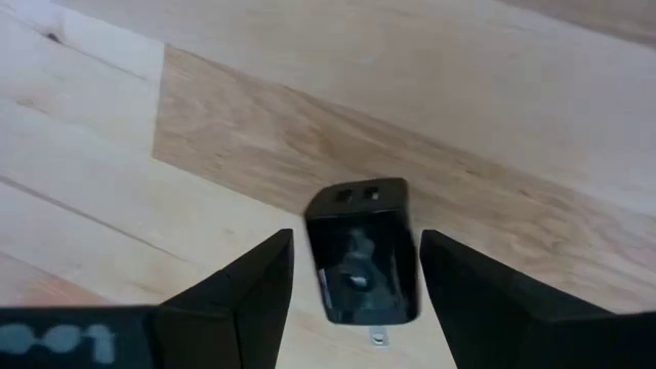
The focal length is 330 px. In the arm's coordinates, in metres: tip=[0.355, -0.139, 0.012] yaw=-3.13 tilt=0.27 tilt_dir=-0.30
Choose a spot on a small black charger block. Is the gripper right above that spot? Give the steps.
Small black charger block: pixel (361, 255)
Where the gripper would land: (361, 246)
Gap right in the image ≈ 0.003 m
Gap up in the image ≈ 0.004 m
Image right, in the arm's axes = (cos(yaw), sin(yaw)) = (cos(-3.13), sin(-3.13)) = (-1.000, -0.012)
Image up, in the arm's axes = (-sin(yaw), cos(yaw)) = (0.012, -1.000)
Move = gap right × image right + gap up × image up = 0.003 × (-1.000, -0.012) + 0.004 × (0.012, -1.000) = (-0.003, -0.004) m
New position = tip + move = (0.355, -0.139) + (-0.003, -0.004) = (0.352, -0.143) m
Distance to move = √((-0.003)² + (-0.004)²) = 0.005 m
Lined up (within 0.02 m)? 0.005 < 0.02, so yes
